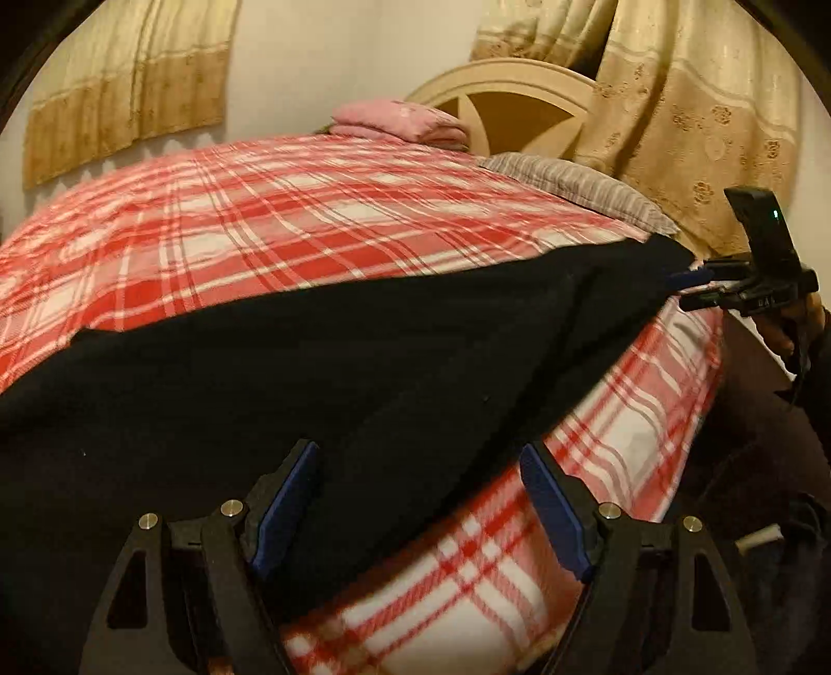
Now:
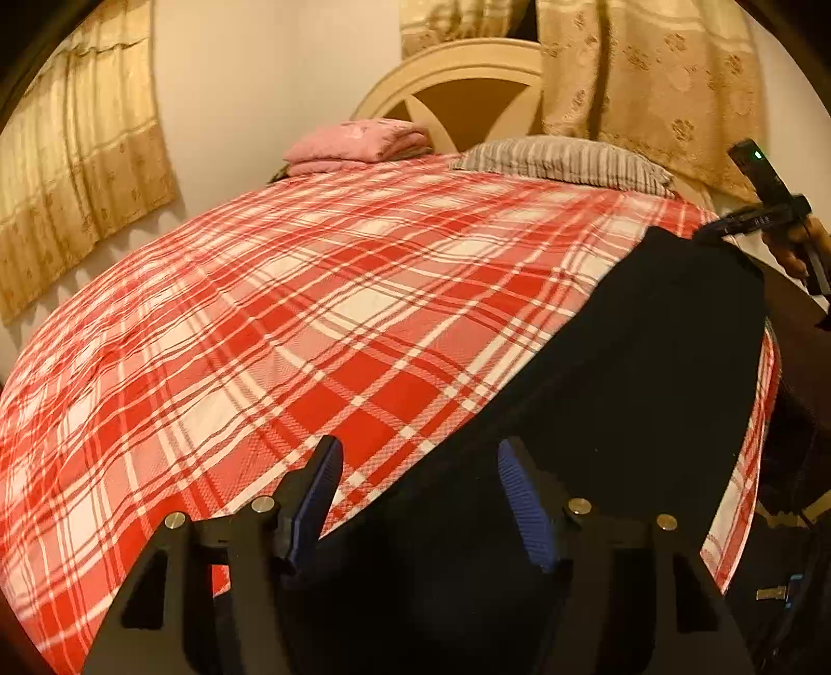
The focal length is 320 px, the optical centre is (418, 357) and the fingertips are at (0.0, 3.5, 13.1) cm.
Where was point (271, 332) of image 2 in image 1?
[279, 211]
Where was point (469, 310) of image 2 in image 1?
[440, 232]
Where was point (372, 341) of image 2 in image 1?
[357, 229]
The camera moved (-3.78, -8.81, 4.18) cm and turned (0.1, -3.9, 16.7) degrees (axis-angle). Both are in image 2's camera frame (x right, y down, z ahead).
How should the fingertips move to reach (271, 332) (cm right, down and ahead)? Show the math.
In image 1: (279, 211)
Lens distortion: too large to triangulate
Depth ≈ 26.7 cm
Right of the camera ≈ -13.3 cm
Down from the camera ≈ -2.3 cm
From the fingertips = (right, down, depth) - fingertips = (-13.3, -2.3, 26.7) - (0.0, 3.5, 13.1) = (-13.3, -5.8, 13.6) cm
Would the fingertips close on that exact spot? no
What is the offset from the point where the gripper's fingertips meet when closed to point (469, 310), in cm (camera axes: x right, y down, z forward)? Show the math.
In image 1: (440, 232)
Lens distortion: too large to triangulate
Depth ≈ 25.9 cm
Right of the camera = (x - centre x) * depth / focal length = (469 - 418) * 25.9 / 320 = 4.1 cm
Down from the camera = (y - centre y) * depth / focal length = (310 - 357) * 25.9 / 320 = -3.8 cm
From the fingertips = (right, down, depth) - fingertips = (4.1, -3.8, 25.9) - (0.0, 3.5, 13.1) = (4.1, -7.3, 12.8) cm
Would the fingertips close on that exact spot? no
